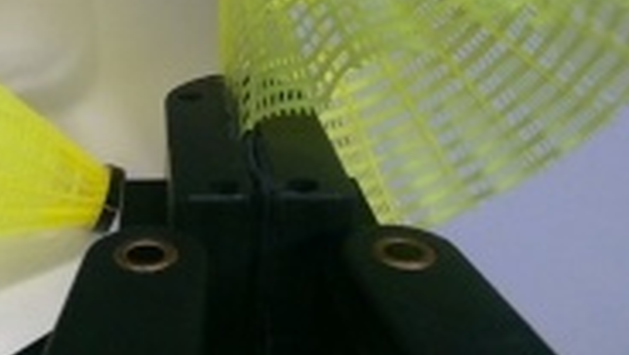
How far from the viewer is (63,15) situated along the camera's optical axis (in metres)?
0.282

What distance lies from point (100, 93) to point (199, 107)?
0.196 metres

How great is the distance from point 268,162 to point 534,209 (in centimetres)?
27.4

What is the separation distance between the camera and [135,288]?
0.073m

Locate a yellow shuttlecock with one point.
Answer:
(408,49)

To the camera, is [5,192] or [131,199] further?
[5,192]

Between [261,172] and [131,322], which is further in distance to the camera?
[261,172]

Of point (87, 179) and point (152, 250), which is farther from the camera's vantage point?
point (87, 179)

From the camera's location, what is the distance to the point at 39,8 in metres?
0.278

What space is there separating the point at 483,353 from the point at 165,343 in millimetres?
28

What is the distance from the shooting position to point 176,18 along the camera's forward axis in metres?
0.216

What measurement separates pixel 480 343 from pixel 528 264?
0.923 ft

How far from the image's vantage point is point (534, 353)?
0.068 metres

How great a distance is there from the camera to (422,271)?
80 mm

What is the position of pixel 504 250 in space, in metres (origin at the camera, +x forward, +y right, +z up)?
(0.338, 0.079, -0.031)

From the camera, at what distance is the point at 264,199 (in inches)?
3.46

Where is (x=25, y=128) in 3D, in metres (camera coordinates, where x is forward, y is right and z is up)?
(0.245, -0.100, 0.017)

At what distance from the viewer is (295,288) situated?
9.0 cm
